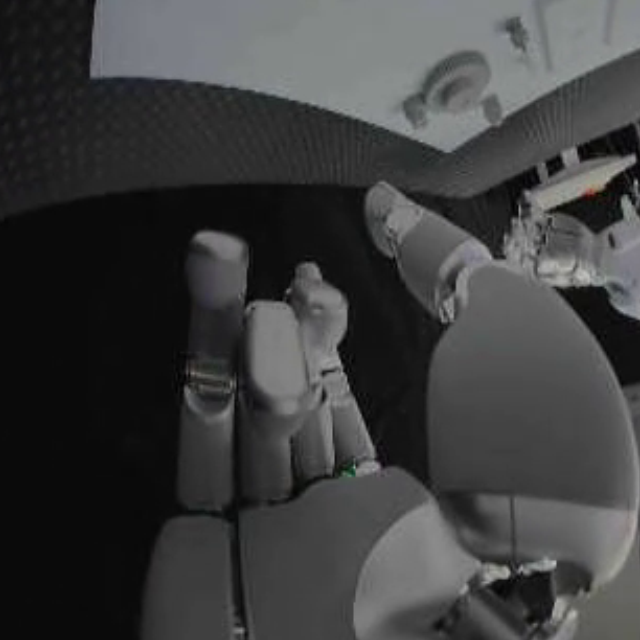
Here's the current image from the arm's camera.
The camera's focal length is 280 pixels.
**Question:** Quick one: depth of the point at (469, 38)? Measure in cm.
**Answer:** Close to 14.4 cm.

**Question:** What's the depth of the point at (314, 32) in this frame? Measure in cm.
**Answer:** 13.0 cm.

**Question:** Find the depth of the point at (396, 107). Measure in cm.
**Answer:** Roughly 22.2 cm.

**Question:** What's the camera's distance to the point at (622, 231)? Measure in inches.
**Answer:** 8.9 in or so.

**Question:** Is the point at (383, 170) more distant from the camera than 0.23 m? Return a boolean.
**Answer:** true

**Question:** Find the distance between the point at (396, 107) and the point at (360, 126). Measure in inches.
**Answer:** It comes to 1.5 in.

